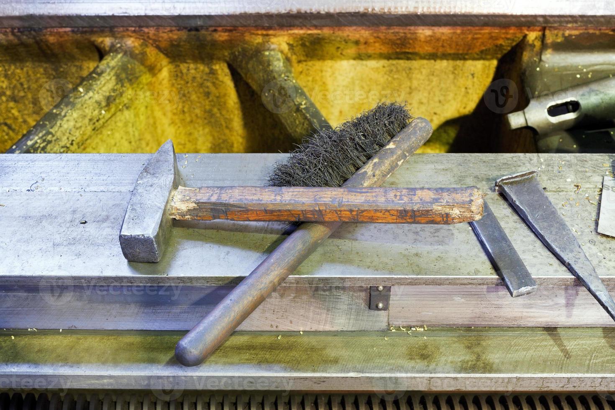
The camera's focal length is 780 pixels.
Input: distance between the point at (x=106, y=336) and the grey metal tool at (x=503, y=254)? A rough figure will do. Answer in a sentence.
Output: distance from the point at (x=106, y=336) to the grey metal tool at (x=503, y=254) is roughly 345 millimeters
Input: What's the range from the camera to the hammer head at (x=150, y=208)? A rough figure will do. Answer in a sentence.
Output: Looking through the camera, the hammer head at (x=150, y=208) is about 639 millimeters away.
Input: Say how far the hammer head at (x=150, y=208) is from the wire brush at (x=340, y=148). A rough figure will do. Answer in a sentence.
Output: The actual distance between the hammer head at (x=150, y=208) and the wire brush at (x=340, y=148) is close to 179 millimeters.
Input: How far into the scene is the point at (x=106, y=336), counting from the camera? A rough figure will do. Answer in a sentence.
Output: The z-distance from the camera to the point at (x=106, y=336) is 672 millimeters.
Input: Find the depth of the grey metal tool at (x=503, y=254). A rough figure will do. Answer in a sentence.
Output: The distance between the camera and the grey metal tool at (x=503, y=254) comes out to 648 millimeters.
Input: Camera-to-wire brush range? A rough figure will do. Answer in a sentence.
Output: The photo places the wire brush at a depth of 703 millimeters.
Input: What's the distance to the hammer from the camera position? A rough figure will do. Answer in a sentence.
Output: The camera sees the hammer at a depth of 637 millimeters.
